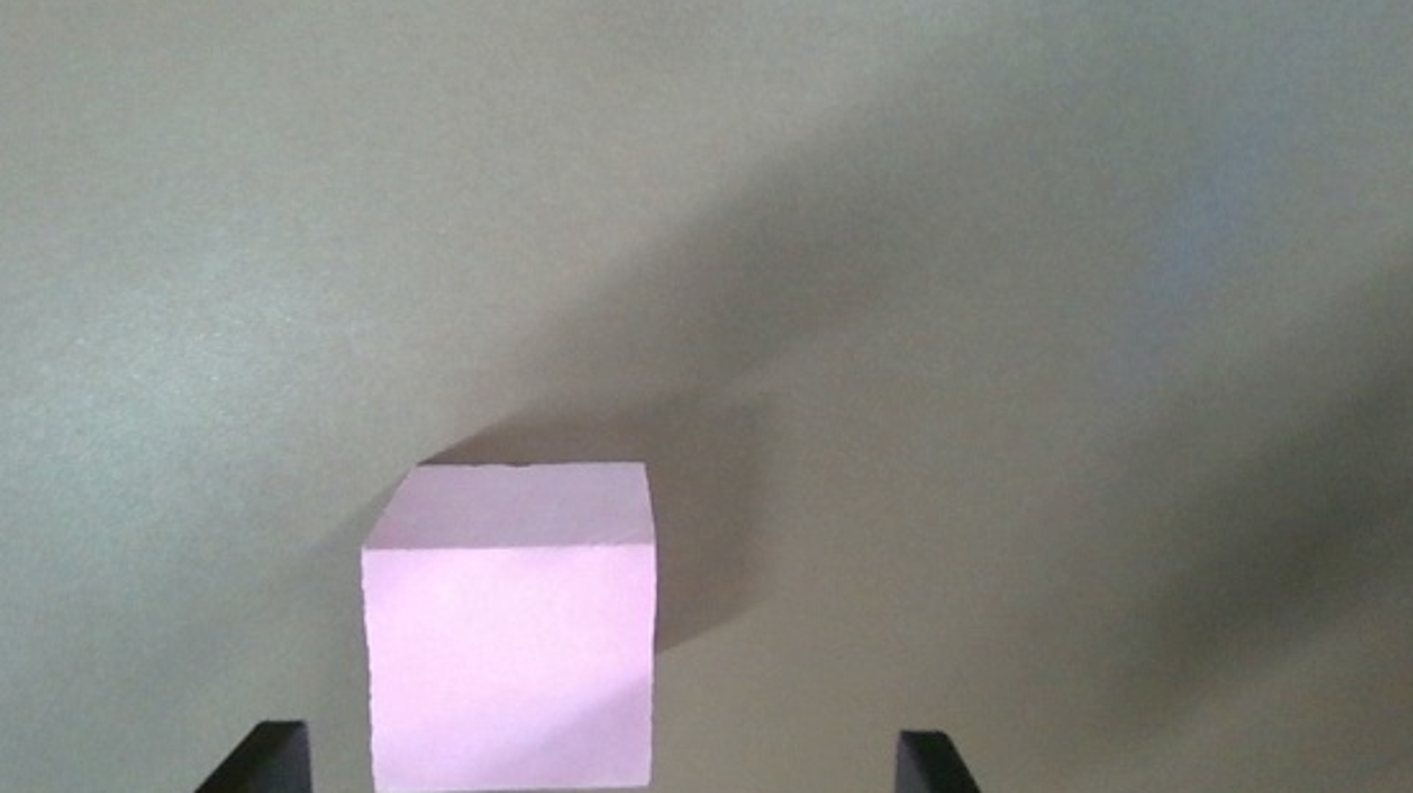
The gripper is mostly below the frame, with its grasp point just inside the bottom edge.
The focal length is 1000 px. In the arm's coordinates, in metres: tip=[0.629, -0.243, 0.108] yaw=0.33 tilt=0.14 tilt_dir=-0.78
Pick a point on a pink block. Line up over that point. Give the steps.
Pink block: pixel (511, 627)
Spot straight below the gripper: (604, 637)
Gap right in the picture ≈ -0.020 m
Gap up in the picture ≈ 0.004 m
Picture right, in the arm's axes = (cos(yaw), sin(yaw)) = (cos(0.33), sin(0.33)) = (0.946, 0.324)
Picture up, in the arm's axes = (-sin(yaw), cos(yaw)) = (-0.324, 0.946)
Move = gap right · picture right + gap up · picture up = -0.020 · (0.946, 0.324) + 0.004 · (-0.324, 0.946) = (-0.020, -0.003) m
Target = tip + move = (0.629, -0.243) + (-0.020, -0.003) = (0.609, -0.246) m
Distance to move = √((-0.020)² + (-0.003)²) = 0.02022 m
Lined up before moving (within 0.02 m)? 0.02022 ≥ 0.02, so no
